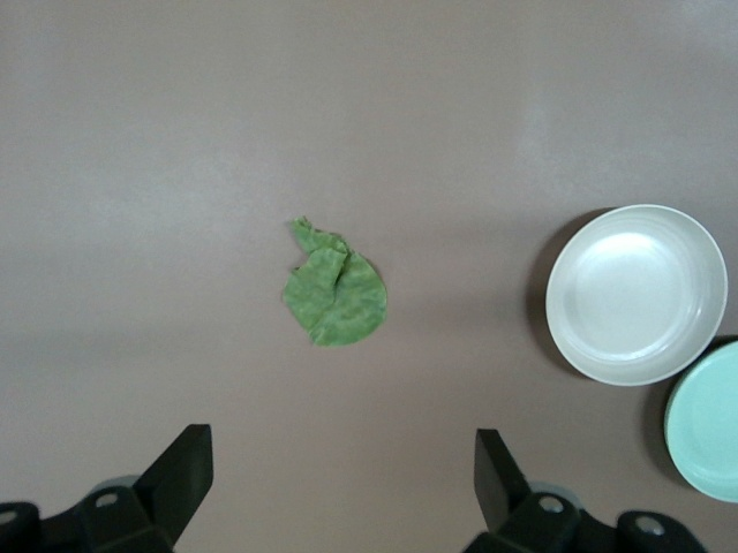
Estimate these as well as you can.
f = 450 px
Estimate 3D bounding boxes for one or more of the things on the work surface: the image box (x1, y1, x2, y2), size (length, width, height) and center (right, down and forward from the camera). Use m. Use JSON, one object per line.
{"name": "green cloth", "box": [283, 217, 386, 346], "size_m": [0.142, 0.099, 0.016], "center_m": [-0.046, 0.009, 0.481]}
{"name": "white plate", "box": [547, 205, 728, 386], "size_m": [0.194, 0.187, 0.024], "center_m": [0.291, 0.021, 0.487]}

